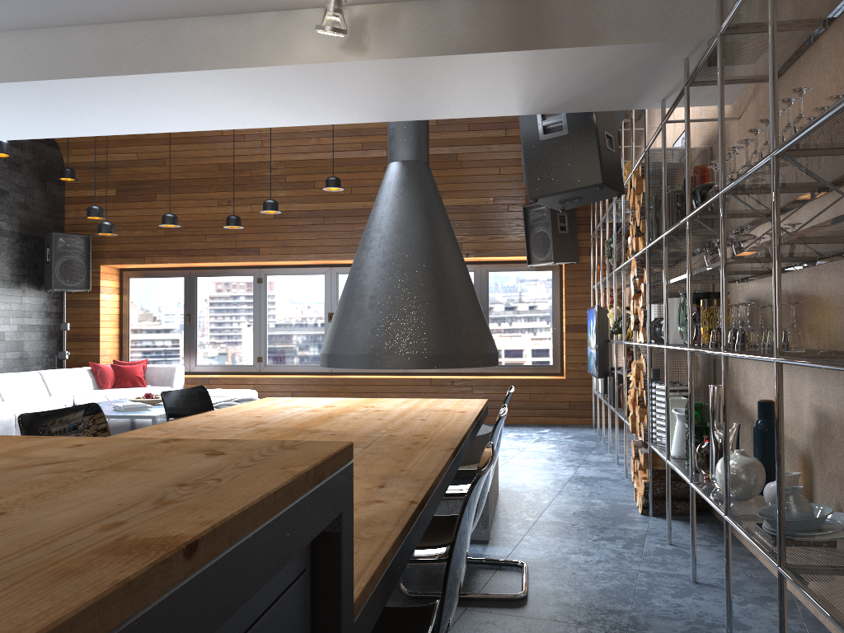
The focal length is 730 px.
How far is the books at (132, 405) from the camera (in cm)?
612.9
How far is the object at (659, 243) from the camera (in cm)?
451.3
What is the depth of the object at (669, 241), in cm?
440.4
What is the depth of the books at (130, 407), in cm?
617.2
